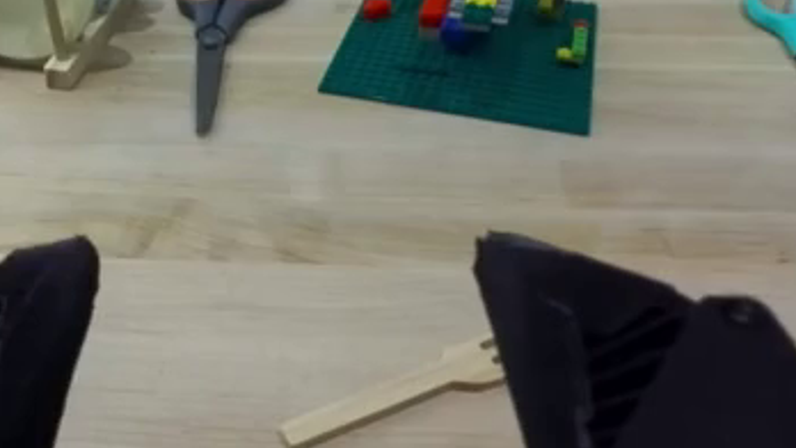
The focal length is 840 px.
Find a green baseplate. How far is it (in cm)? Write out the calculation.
Pixel: (504, 81)
Endpoints: (346, 36), (591, 69)
Span in pixels = √((591 - 346)² + (69 - 36)²) = 247 px
Actual span ≈ 15.6 cm
Distance = focal length · actual span / span in pixels = 840 · 15.6 / 247 = 53.1 cm
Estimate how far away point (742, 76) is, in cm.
51.7
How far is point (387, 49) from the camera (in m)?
0.541
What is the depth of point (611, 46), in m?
0.546
